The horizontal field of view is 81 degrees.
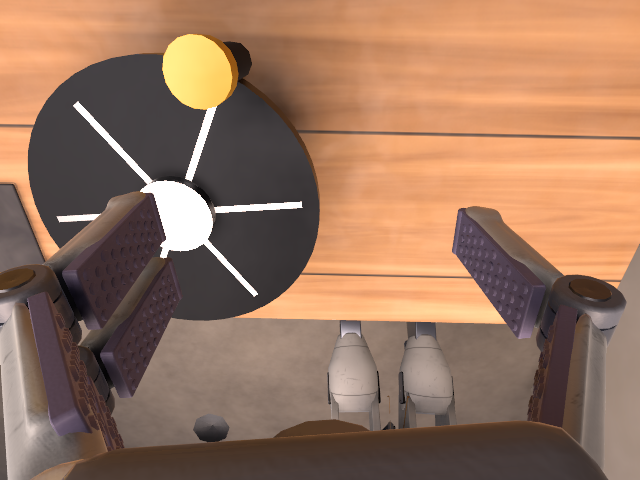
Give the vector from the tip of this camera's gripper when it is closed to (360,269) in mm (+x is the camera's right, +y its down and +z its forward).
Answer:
(42, 26, 236)

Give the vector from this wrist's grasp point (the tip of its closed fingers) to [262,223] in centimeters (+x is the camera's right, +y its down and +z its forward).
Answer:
(-3.5, -1.3, 10.7)

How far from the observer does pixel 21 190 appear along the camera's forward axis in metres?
0.333

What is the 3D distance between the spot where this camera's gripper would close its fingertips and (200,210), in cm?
12.0

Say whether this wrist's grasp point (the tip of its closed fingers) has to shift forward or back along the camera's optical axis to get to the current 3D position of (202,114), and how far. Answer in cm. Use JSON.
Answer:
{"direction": "forward", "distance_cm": 7.5}

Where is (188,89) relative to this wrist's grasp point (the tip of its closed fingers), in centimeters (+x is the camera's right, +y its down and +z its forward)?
(-5.2, -6.5, 2.1)

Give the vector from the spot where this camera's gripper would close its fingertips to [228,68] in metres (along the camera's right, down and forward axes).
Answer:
(-0.034, -0.071, 0.017)

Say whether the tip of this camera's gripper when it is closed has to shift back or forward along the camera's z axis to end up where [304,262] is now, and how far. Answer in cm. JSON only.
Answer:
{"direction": "forward", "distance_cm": 12.1}

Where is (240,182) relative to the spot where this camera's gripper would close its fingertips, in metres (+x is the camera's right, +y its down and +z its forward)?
(-0.046, -0.038, 0.094)

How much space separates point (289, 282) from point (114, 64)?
0.163 meters

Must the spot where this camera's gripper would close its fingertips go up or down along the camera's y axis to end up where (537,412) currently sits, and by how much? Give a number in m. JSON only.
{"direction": "down", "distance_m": 0.028}

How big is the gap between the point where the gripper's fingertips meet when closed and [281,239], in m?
0.115

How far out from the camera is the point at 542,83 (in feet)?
0.930

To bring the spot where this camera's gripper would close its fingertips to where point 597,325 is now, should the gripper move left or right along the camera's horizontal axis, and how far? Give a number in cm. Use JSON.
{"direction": "right", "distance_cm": 6.6}

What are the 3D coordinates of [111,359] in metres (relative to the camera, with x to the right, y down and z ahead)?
(-0.055, 0.032, 0.099)

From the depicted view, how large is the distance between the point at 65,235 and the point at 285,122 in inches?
6.52

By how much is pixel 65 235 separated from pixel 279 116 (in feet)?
0.540

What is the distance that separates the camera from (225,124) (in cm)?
21.0

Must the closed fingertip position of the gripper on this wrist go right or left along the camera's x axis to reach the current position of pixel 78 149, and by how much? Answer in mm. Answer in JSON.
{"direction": "left", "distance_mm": 139}

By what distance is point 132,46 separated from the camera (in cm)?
27.6
